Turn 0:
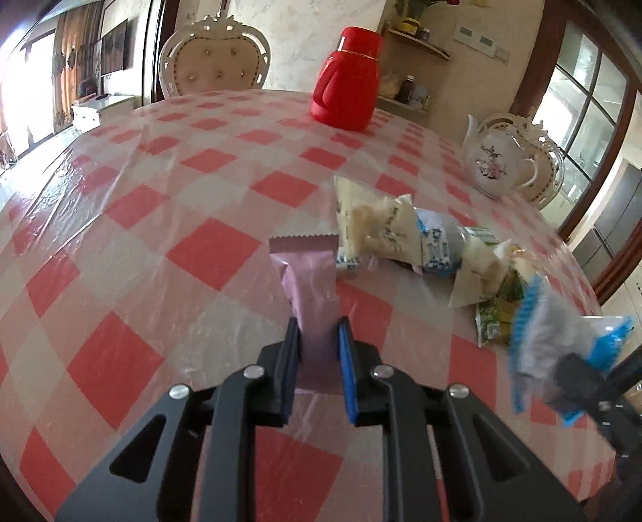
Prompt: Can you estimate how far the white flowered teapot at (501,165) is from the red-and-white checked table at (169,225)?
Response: The distance is about 21.7 inches.

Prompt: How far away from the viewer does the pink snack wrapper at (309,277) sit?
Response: 4.7 inches or so.

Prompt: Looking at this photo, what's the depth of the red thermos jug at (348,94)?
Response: The camera is 15.9 inches from the red thermos jug at (348,94).

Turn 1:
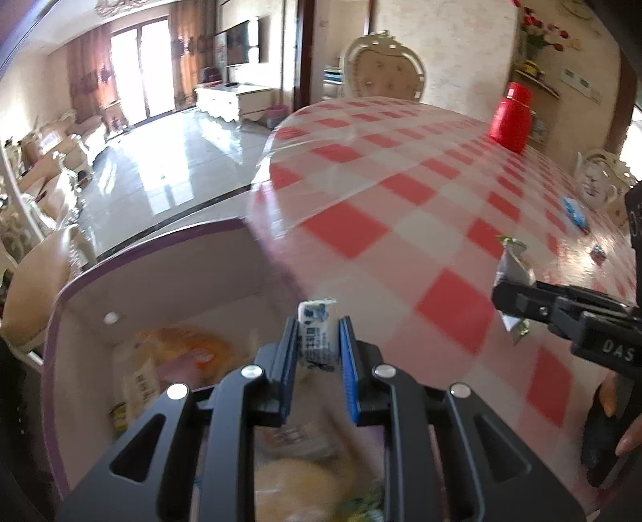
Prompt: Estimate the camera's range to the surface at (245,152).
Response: The depth is 83.4 inches.

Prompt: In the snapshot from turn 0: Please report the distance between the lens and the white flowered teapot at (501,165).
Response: Somewhere near 14.5 inches.

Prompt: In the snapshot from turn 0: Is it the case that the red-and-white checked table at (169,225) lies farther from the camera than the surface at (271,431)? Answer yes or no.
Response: Yes

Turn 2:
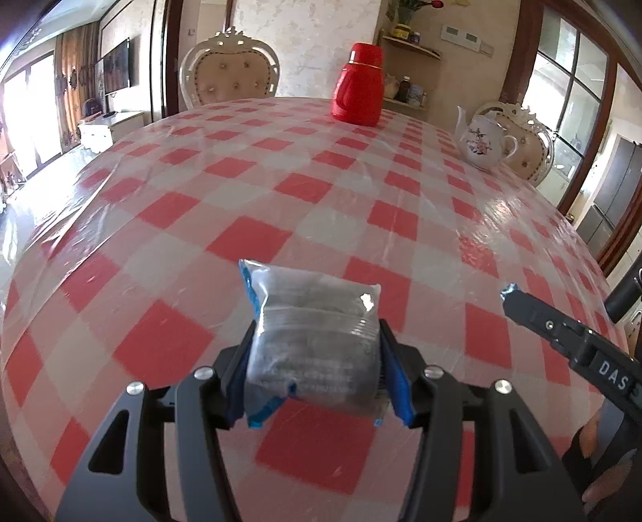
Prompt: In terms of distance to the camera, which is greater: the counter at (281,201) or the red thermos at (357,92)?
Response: The red thermos.

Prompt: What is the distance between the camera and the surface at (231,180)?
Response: Close to 10.7 inches.

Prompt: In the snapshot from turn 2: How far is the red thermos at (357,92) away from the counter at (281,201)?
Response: That's roughly 18.1 inches.

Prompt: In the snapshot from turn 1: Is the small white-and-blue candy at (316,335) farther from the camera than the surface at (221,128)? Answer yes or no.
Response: No

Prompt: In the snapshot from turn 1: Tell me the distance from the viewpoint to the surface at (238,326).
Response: It's roughly 10.9 inches from the lens.

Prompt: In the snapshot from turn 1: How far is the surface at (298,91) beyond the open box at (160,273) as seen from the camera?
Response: 76.4 inches more distance.

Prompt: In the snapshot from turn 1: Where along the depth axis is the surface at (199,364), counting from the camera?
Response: Somewhere near 7.2 inches.

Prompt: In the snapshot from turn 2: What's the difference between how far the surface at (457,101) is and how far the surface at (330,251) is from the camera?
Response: It's 32.8 inches deeper.

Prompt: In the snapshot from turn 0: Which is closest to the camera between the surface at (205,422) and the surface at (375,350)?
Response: The surface at (205,422) is the nearer one.

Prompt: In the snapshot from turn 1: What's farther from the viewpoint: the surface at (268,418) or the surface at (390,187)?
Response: The surface at (390,187), I'd say.

